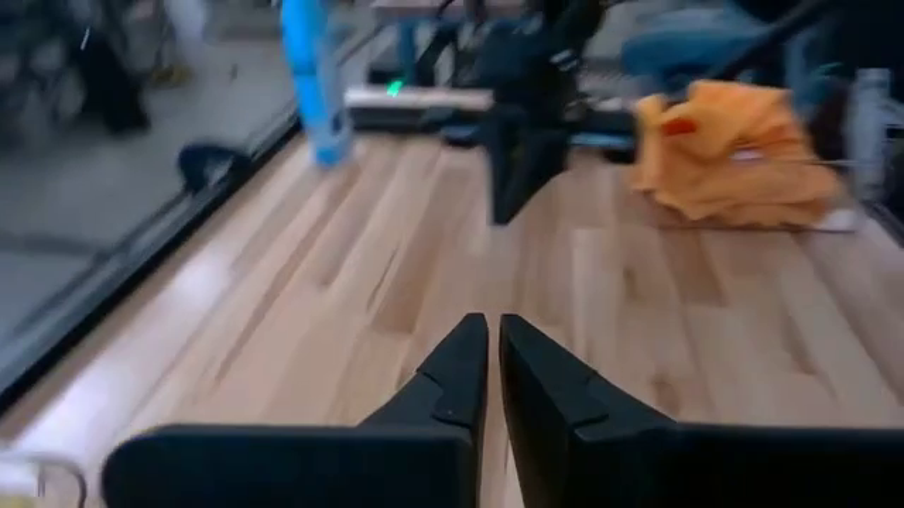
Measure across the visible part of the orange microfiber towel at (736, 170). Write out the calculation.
True size ≈ 14.7 cm
Endpoints: (731, 225), (745, 84)
Size in the image = sqrt((745 - 731)^2 + (225 - 84)^2) = 142 px
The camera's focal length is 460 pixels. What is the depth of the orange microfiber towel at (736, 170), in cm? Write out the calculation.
Depth = focal length * true size / size in the image = 460 * 14.7 / 142 = 47.6 cm
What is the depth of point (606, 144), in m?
0.360
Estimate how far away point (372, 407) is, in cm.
33.1
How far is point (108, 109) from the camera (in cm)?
288.4
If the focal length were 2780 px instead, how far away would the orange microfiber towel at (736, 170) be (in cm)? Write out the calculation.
Depth = focal length * true size / size in the image = 2780 * 14.7 / 142 = 287.8 cm
